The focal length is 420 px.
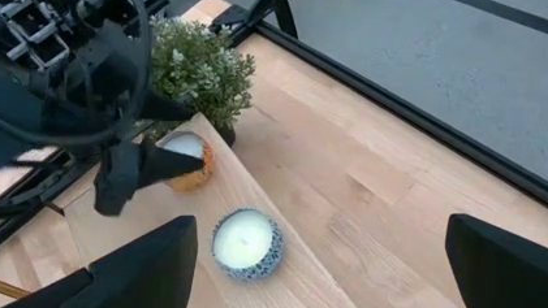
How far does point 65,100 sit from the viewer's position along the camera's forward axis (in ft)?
1.087

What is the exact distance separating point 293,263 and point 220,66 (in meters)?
0.262

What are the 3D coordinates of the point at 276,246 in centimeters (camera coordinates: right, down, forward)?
(0.2, 7.8, 35.5)

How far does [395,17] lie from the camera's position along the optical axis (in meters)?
1.947

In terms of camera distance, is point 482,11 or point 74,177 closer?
point 74,177

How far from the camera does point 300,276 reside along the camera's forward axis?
36.8 centimetres

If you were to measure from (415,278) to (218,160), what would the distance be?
0.263 m

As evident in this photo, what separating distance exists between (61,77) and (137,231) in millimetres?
175

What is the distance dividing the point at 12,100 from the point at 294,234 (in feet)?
0.809

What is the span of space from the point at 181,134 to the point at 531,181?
0.409 metres

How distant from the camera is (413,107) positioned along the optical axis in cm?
59.4

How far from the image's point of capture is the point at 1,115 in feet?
0.860

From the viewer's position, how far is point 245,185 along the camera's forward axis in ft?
1.436

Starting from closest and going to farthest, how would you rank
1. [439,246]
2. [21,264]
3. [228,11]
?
[439,246]
[21,264]
[228,11]

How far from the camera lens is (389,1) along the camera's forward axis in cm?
201.0

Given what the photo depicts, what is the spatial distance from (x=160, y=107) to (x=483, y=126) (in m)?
1.389

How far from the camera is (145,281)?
3.01 inches

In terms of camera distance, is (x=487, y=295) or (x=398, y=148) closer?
(x=487, y=295)

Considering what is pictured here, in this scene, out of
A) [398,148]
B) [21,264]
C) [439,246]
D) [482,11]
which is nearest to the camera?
[439,246]

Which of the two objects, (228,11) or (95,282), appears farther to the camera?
(228,11)

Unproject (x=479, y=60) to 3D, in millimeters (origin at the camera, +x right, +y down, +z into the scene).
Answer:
(825, -375, 1683)

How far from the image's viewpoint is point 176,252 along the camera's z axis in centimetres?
9.1

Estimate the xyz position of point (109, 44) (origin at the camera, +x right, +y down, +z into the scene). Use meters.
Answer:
(-0.126, -0.084, 0.326)
